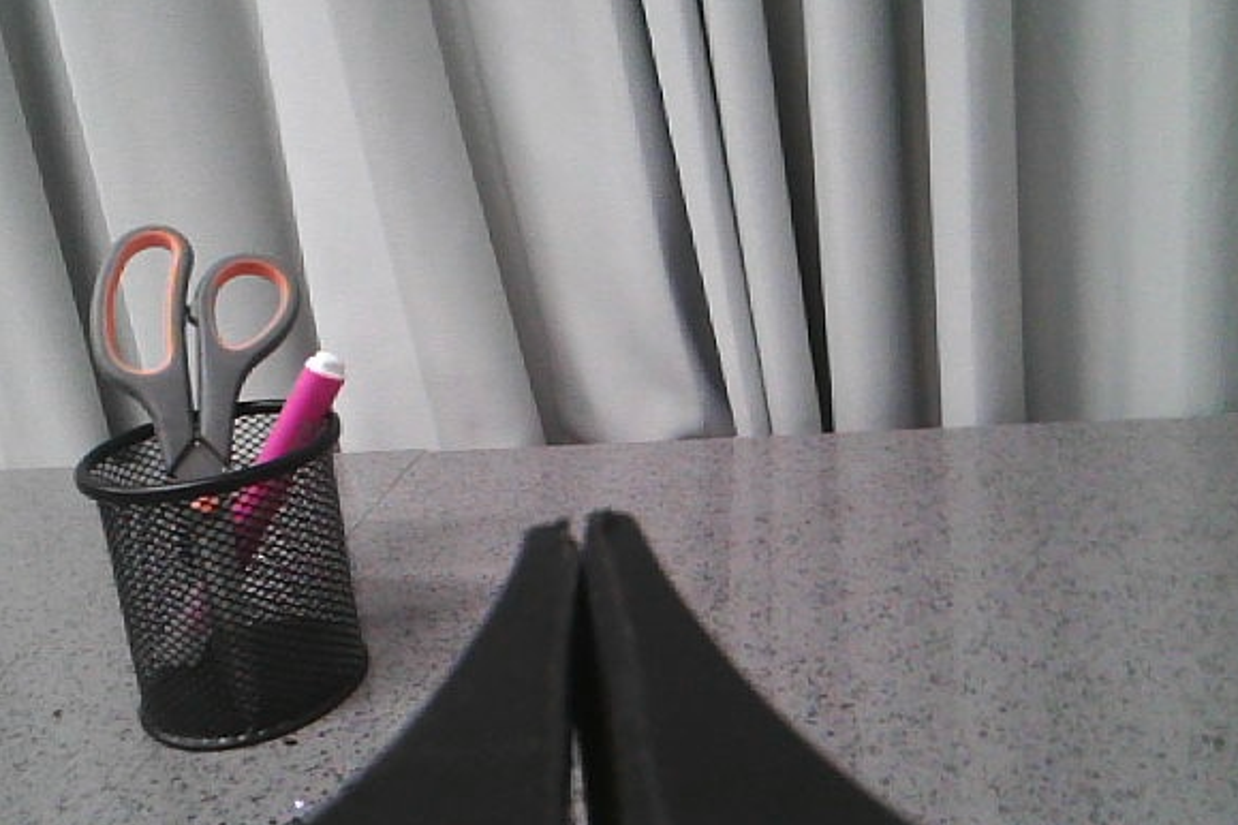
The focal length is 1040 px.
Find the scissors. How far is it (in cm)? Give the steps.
Position in the image: (195, 443)
Endpoints: (91, 307), (242, 377)
Apparent size = √((242 − 91)² + (377 − 307)²) = 166 px
Real size ≈ 6.2 cm
Depth = focal length × real size / apparent size = 1040 × 6.2 / 166 = 38.8 cm
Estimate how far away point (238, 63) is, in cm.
63.6
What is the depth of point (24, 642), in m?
0.45
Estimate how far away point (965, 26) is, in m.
0.54
